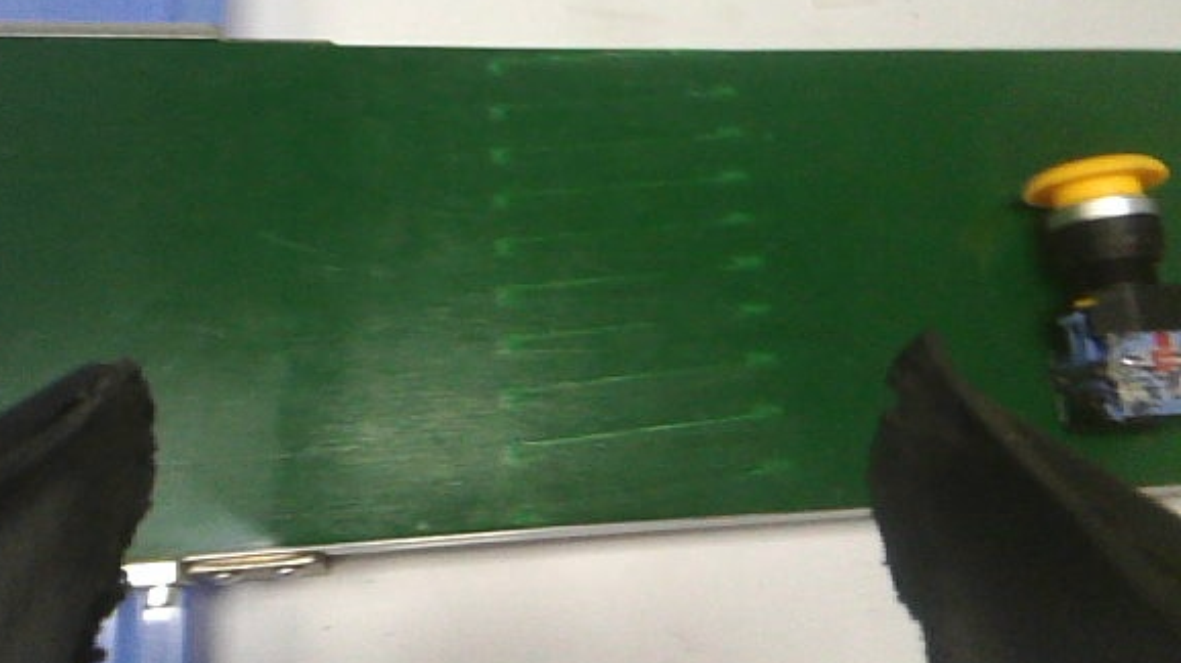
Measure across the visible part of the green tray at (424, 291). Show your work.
Real span: about 14.4 cm
Edges: (528, 525), (534, 51)
Span in pixels = sqrt((534 - 528)^2 + (525 - 51)^2) = 474 px
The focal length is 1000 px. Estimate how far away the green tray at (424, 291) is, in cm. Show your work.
Distance from the camera = focal length * real span / span in pixels = 1000 * 14.4 / 474 = 30.4 cm
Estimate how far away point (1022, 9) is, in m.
0.438
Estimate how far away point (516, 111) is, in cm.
31.2
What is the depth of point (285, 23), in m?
0.383
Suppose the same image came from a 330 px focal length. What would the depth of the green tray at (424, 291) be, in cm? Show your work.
Distance from the camera = focal length * real span / span in pixels = 330 * 14.4 / 474 = 10.0 cm
